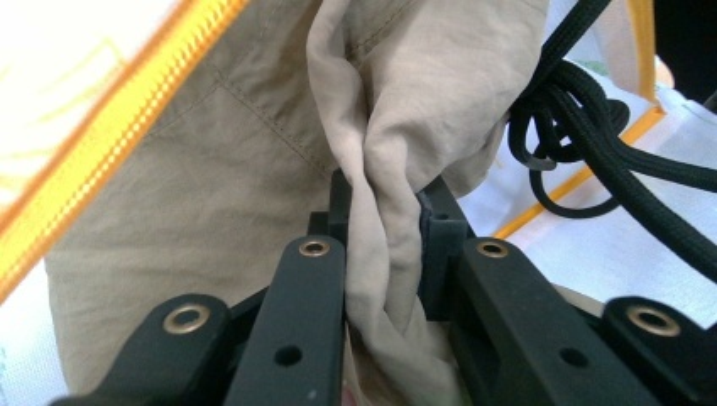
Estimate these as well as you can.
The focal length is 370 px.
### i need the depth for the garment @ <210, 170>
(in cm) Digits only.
14.4

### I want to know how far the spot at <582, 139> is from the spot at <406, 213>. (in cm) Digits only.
5.9

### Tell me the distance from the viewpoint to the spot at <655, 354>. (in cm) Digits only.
5.3

